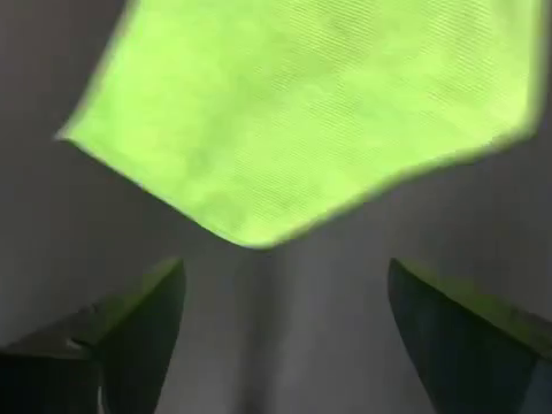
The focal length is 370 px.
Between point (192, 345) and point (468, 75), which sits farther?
point (192, 345)

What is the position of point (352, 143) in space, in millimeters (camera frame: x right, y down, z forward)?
(51, -43, 255)

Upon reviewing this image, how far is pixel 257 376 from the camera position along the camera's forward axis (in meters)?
0.295

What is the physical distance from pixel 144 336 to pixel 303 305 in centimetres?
22.2

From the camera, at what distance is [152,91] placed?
0.841ft

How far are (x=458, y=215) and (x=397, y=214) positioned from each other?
4.3 cm

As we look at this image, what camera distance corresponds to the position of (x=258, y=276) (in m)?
0.282

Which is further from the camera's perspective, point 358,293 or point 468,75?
point 358,293

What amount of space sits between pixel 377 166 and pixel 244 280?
0.127m

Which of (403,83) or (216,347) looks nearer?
(403,83)

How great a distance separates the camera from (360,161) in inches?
10.22

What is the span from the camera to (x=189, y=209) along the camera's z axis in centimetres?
27.2

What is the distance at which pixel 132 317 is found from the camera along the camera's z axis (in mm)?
69

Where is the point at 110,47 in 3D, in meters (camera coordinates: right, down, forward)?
(-0.115, -0.111, 0.252)

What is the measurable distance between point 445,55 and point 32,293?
0.336m

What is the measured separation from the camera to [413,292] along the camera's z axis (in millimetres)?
95

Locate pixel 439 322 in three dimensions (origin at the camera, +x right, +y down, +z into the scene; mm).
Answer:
(36, 25, 84)

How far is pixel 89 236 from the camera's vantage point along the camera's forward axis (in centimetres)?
27.6

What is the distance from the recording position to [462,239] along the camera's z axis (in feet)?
0.912

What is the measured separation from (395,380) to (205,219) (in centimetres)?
19.3

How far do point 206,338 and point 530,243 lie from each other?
250 mm

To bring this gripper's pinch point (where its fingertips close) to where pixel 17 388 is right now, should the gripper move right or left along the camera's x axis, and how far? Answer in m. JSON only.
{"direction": "left", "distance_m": 0.032}

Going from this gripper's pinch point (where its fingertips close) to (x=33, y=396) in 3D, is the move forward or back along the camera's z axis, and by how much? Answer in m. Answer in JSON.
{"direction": "back", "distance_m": 0.068}

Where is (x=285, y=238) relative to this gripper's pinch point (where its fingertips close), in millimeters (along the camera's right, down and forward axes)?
(3, 4, 167)

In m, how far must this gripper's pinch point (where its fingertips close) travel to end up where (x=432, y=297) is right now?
0.039
